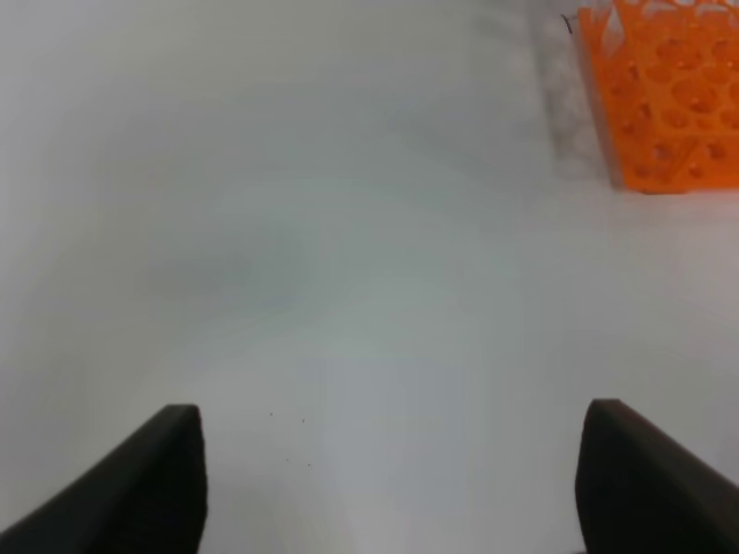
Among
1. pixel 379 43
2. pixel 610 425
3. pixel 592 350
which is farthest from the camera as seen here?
pixel 379 43

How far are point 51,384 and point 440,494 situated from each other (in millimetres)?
199

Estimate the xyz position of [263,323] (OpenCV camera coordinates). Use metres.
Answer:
(-0.061, 0.023, 0.377)

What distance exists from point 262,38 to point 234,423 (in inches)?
10.83

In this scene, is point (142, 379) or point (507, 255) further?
point (507, 255)

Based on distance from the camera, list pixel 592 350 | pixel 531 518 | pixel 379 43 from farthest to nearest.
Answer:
pixel 379 43 > pixel 592 350 > pixel 531 518

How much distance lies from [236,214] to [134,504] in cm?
33.1

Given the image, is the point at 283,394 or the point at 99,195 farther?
the point at 99,195

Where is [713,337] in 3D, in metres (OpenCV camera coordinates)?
(0.189, 0.031, 0.396)

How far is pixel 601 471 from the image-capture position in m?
0.113

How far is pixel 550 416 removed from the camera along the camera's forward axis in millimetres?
364

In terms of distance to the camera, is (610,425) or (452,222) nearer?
(610,425)

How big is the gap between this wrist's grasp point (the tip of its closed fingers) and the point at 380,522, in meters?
0.223

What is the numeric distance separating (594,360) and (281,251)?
0.604 ft

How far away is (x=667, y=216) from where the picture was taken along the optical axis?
17.19 inches

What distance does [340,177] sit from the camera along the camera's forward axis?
1.415ft

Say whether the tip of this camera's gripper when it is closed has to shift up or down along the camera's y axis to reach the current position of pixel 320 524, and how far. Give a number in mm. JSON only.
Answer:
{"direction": "down", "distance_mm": 83}

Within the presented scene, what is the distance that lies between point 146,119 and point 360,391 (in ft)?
0.735

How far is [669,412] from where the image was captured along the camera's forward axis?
0.371 metres

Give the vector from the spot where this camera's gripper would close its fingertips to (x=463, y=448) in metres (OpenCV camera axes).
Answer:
(0.040, 0.054, 0.228)

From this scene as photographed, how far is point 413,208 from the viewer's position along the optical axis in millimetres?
424

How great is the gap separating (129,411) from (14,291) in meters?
0.096

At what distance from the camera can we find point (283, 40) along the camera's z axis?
0.487 m

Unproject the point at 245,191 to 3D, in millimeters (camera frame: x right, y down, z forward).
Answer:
(-78, -54, 421)

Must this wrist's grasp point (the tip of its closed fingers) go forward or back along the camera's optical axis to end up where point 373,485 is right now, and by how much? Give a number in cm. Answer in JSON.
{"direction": "forward", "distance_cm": 21.5}

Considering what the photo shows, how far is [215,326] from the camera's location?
14.73 inches

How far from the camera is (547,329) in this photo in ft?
1.278
